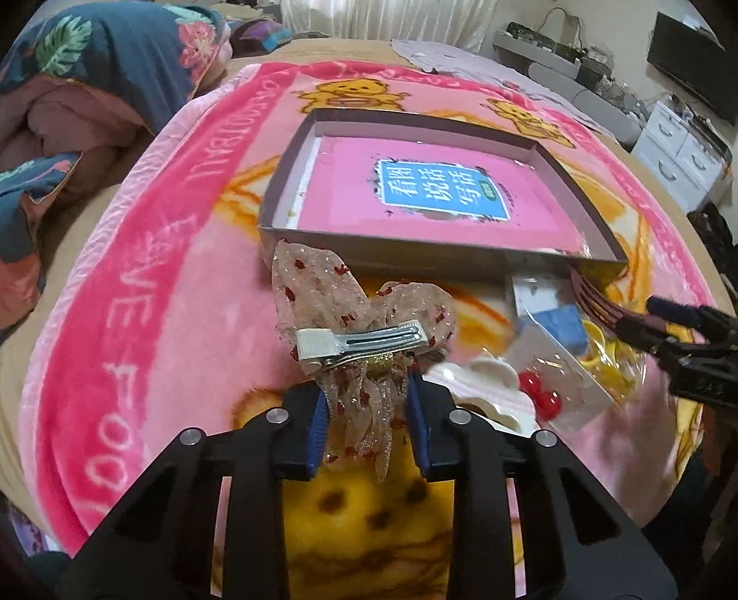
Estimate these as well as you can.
Is the point at column 382, row 227 further away from the camera than the point at column 296, row 514?
Answer: Yes
How do the point at column 281, row 425 and the point at column 287, row 182 compare, which is closer to the camera?
Answer: point at column 281, row 425
Does the gap between the lens and the point at column 376, row 247 exceed 9.2 cm?
Answer: Yes
the depth at the point at column 196, row 436 (centimeters)? No need to be exact. Just the number.
Answer: 7
Compute the depth of the point at column 146, row 172 in camera coordinates. Report lengths in centimeters. No need to be exact. Just the number.
Answer: 25
What's the as-the-crow-flies distance from the point at column 287, row 182 to the point at column 281, row 425 (centimeters)? No need to be exact. Just the number.
Answer: 20
